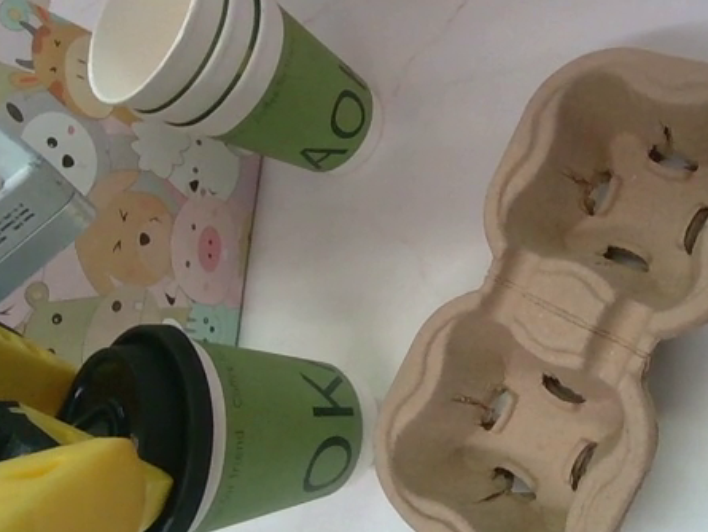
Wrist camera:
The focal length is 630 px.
The straight-line distance between the gripper tips and the brown cup tray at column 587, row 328 is 14.5 cm.
